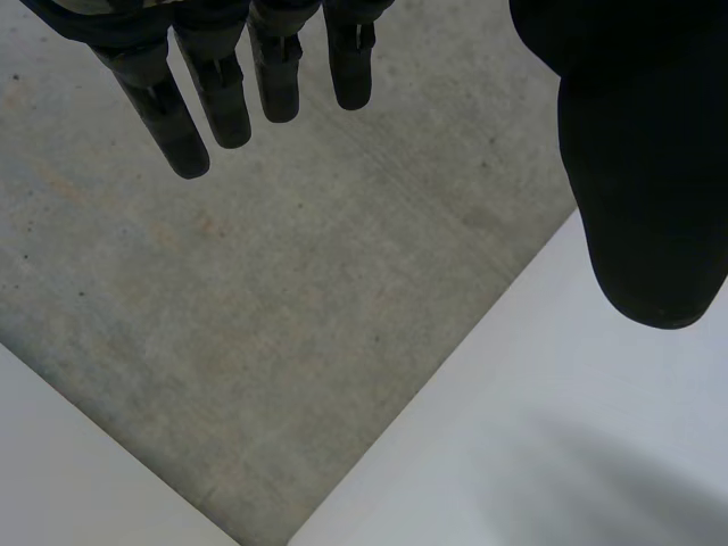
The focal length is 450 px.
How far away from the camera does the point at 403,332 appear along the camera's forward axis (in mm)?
674

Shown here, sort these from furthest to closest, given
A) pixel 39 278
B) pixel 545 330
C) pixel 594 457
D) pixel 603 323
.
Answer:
pixel 39 278 → pixel 545 330 → pixel 603 323 → pixel 594 457

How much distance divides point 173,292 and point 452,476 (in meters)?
0.461

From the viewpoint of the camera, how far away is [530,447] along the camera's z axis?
35.3 centimetres

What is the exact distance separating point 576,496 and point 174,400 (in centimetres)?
55.9

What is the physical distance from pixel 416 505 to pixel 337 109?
0.536m

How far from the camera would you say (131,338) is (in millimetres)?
648

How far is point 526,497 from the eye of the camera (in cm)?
31.4

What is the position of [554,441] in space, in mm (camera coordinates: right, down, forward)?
(142, 124, 333)

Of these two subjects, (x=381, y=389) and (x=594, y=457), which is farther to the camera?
(x=381, y=389)

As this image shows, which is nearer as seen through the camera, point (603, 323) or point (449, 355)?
point (603, 323)

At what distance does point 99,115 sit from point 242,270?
0.306m

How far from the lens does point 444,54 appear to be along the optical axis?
67.8cm

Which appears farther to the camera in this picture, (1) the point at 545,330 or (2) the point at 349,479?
(2) the point at 349,479

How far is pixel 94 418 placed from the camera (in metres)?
0.644

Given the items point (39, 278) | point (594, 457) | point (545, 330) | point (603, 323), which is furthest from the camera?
point (39, 278)

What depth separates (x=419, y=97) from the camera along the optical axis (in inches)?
26.59

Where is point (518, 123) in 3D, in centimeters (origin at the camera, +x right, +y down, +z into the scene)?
(23.6, -23.7, 68.6)

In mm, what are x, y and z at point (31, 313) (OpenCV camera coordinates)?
(-482, 53, 638)

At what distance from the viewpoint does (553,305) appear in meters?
0.506

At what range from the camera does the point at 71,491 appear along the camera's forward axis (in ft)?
1.715

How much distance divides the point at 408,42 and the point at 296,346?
0.489 m

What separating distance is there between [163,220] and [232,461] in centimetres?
37.0
